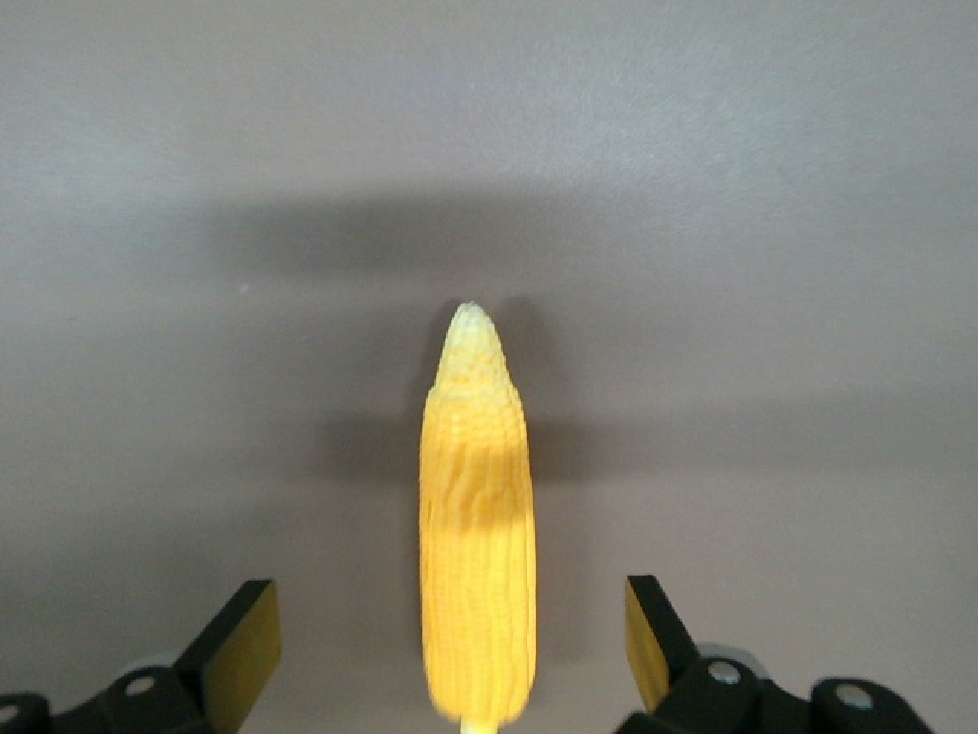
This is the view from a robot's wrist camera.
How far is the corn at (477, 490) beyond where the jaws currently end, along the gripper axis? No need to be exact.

approx. 6 centimeters

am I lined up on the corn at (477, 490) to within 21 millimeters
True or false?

true

